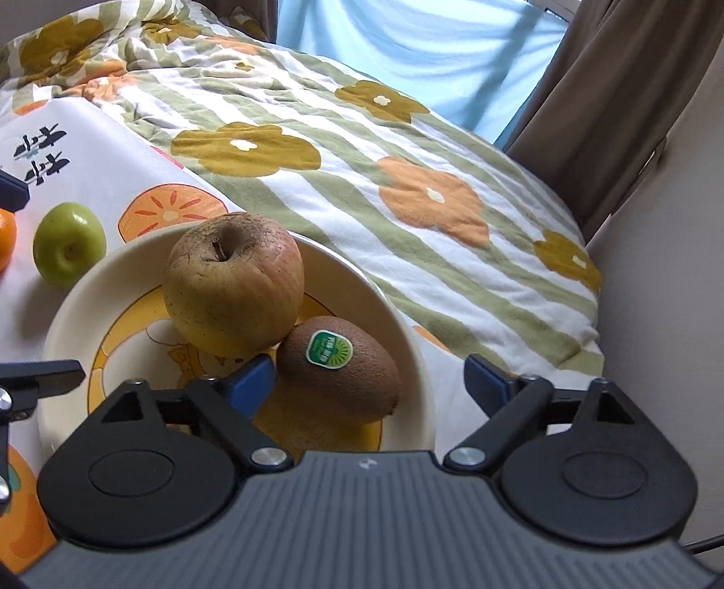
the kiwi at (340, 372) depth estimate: 14.8 cm.
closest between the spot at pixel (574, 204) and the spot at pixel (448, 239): The spot at pixel (448, 239).
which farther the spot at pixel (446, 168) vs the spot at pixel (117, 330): The spot at pixel (446, 168).
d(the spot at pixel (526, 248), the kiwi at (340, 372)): 69.9 cm.
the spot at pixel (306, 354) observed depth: 15.0 cm.
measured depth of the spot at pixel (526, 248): 72.0 cm.
